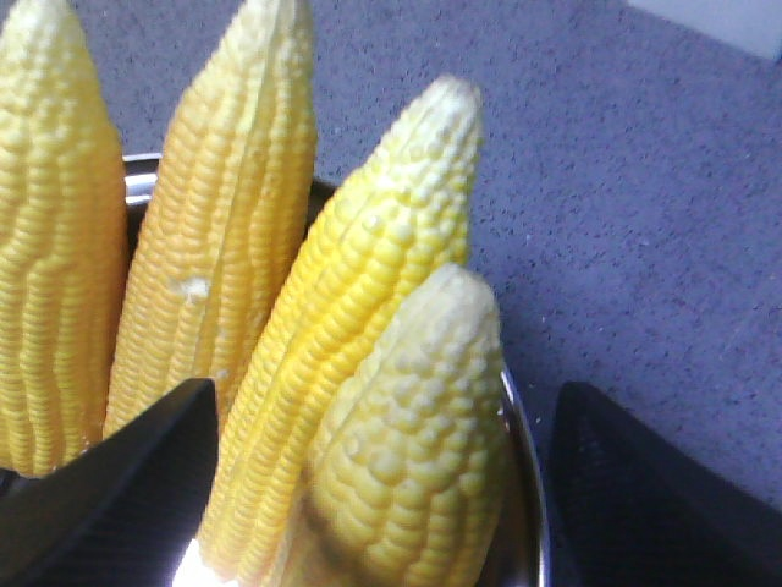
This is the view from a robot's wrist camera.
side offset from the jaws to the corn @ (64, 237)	Left: 88 mm
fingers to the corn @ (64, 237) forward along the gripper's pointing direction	58 mm
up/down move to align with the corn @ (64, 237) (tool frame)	Up: 21 mm
